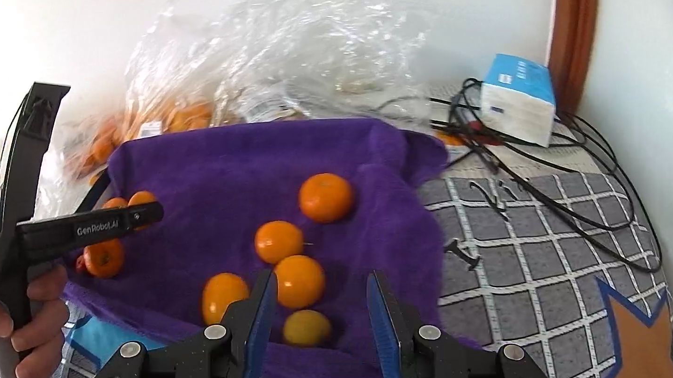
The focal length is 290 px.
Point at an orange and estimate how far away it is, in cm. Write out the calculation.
Pixel: (278, 239)
Endpoints: (255, 250), (300, 230)
Apparent span = √((300 − 255)² + (250 − 230)²) = 49 px
Physical span ≈ 3.4 cm
Distance = focal length × physical span ÷ apparent span = 290 × 3.4 ÷ 49 = 20.1 cm
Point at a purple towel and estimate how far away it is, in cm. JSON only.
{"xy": [221, 182], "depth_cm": 27.4}
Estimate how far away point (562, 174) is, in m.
0.220
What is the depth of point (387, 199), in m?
0.189
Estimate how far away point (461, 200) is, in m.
0.216
